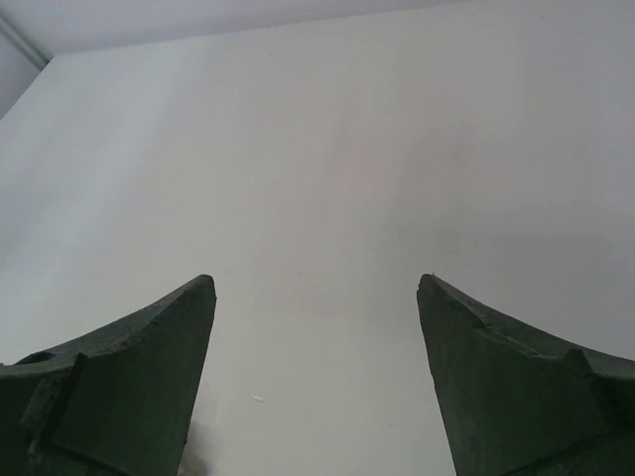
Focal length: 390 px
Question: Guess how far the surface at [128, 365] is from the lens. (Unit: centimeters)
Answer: It's about 8.1 centimeters away.

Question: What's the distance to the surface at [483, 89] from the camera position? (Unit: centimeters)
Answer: Somewhere near 42.2 centimeters.

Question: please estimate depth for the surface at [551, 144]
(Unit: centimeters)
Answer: It's roughly 36.5 centimeters from the lens.

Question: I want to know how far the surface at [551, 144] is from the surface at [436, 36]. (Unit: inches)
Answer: Looks like 8.7 inches.

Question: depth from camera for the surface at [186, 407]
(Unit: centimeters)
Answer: I'd estimate 11.6 centimeters.

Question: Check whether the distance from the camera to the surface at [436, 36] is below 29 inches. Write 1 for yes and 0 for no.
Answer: 1

